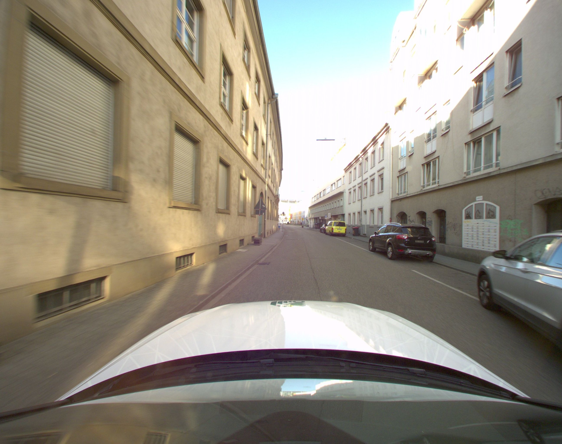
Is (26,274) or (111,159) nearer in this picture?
(26,274)

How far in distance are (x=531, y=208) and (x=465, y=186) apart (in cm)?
296

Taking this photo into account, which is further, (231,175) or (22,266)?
(231,175)

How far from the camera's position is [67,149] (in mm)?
3223

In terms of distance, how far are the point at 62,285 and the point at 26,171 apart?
62.5 inches

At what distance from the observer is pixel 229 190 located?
9.81 m

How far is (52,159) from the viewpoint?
304 cm

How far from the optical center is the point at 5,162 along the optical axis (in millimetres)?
2429

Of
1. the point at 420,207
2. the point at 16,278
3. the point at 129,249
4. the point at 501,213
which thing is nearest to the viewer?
the point at 16,278

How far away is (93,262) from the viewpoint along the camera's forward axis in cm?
348

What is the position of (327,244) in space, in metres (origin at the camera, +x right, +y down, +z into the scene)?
(3.00, 1.66, 14.99)

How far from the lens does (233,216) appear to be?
10.4 m

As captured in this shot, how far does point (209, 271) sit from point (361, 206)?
72.2ft

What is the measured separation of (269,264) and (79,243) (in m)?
5.41

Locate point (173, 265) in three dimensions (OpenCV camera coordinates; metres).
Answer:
(-2.96, 1.18, 5.60)

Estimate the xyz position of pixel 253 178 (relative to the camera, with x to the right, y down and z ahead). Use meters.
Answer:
(-2.17, -2.89, 14.52)

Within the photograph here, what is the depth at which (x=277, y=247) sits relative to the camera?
13.3 metres

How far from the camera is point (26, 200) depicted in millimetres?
2633

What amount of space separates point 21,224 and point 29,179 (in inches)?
22.0

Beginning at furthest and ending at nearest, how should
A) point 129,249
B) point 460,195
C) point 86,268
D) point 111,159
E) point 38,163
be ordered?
point 460,195, point 129,249, point 111,159, point 86,268, point 38,163

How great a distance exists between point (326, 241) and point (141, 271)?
14375 millimetres

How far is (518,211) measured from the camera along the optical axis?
705 centimetres

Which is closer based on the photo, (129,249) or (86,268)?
(86,268)
